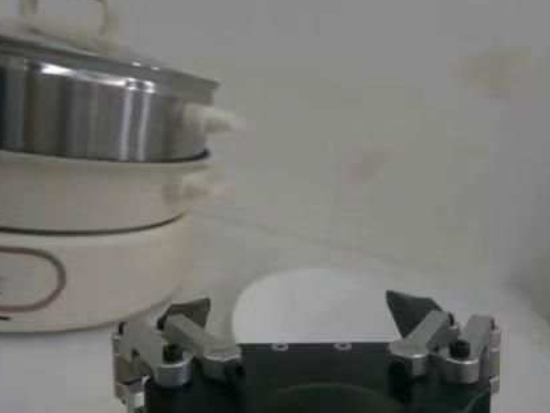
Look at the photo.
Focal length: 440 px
1. depth of the plate located at (x=304, y=302)
Report lengths in centimetres.
About 47.8 cm
2. How far is the steamer located at (x=27, y=176) from me, looking through this camera, in centimetres?
About 30.0 cm
3. Camera distance of the surface at (x=337, y=246), in centimetres?
About 72.6 cm
4. Could you estimate how far the surface at (x=495, y=43) is from the camera, in centimetres?
About 63.7 cm
5. Is the surface at (x=68, y=91) less than 40 cm away from where the picture was taken? Return a boolean.
True
6. Measure the straight-line distance from the plate located at (x=304, y=302) to the steamer located at (x=27, y=176). Report lengths in centimetres.
About 29.6 cm
7. Looking at this photo, what's the depth of the surface at (x=171, y=154), in centimetres?
About 36.1 cm
